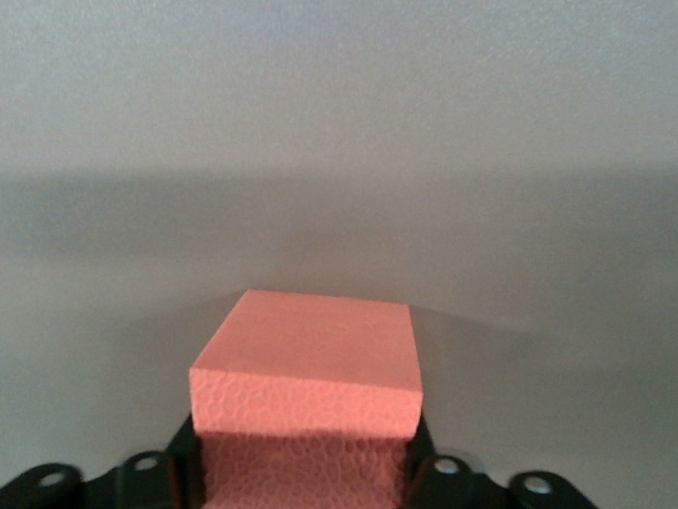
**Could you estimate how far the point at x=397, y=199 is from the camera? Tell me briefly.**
Estimated at 16 cm.

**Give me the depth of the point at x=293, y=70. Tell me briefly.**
Maybe 15 cm.

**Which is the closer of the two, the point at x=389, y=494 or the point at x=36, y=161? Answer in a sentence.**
The point at x=389, y=494 is nearer.

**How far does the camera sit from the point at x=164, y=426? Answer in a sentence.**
It's about 20 cm away.

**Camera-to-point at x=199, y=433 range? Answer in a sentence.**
It's roughly 13 cm from the lens.

